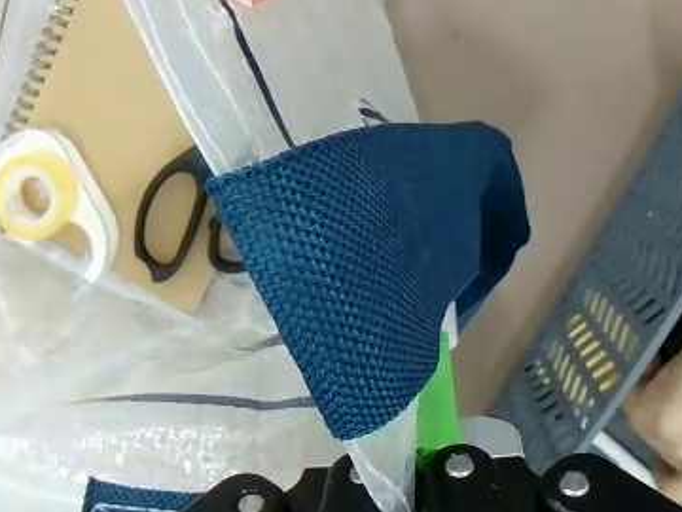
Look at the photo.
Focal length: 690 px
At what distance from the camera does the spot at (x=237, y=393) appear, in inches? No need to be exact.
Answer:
15 inches.
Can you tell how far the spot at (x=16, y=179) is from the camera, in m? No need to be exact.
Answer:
Somewhere near 0.34 meters.
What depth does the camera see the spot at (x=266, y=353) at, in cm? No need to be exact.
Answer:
Roughly 38 centimeters.
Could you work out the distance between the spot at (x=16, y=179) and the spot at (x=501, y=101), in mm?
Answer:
They're about 265 millimeters apart.
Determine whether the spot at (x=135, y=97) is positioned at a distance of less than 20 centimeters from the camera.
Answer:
no
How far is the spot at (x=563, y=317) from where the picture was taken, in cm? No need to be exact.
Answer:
Approximately 37 centimeters.
